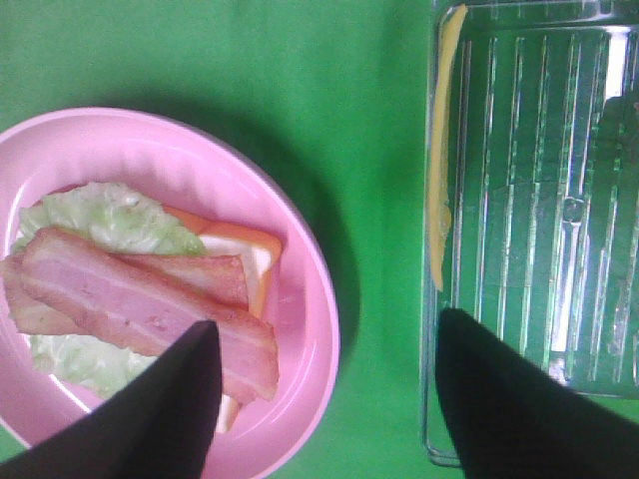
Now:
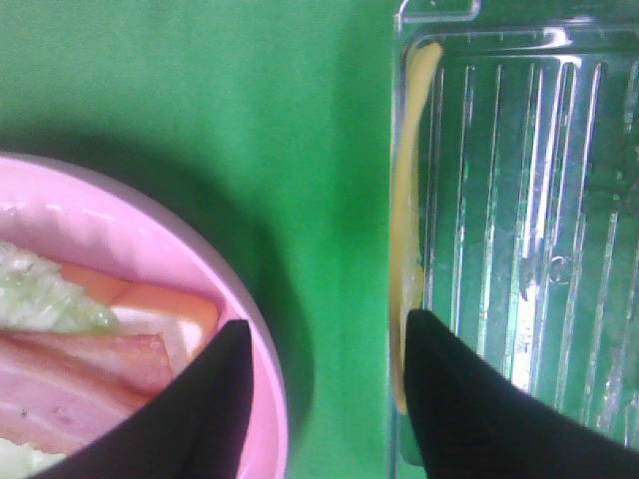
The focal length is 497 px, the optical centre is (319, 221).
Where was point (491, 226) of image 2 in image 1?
[512, 173]
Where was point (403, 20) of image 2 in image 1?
out of view
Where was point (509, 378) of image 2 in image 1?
[530, 309]
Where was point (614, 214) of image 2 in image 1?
[618, 161]
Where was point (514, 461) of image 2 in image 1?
on the gripper
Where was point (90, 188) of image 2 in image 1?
[190, 134]
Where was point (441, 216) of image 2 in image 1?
[469, 165]
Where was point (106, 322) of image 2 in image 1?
[195, 248]
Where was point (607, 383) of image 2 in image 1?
[615, 313]
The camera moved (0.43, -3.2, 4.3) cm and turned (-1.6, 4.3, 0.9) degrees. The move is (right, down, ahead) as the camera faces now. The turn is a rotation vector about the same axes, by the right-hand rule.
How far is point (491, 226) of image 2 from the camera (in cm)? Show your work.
Same point in image 1: (512, 173)
Lens distortion: small
Without the rotation = (512, 173) rotated by (1.6, -4.3, -0.9) degrees = (470, 158)
Disparity in y = 158 - 226 = -68 px
Pixels from centre = 158 - 221 = -63 px
Depth = (focal length * move down - pixels from centre * move ahead) / disparity = (497 * (-3.2) - (-63) * 4.3) / (-68) = (-1590.4 - (-270.9)) / (-68) = -1319.5 / (-68) = 19.4 cm
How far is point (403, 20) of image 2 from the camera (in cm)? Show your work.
Same point in image 1: out of view, so can't triangulate
Estimated depth ≈ 17.9 cm
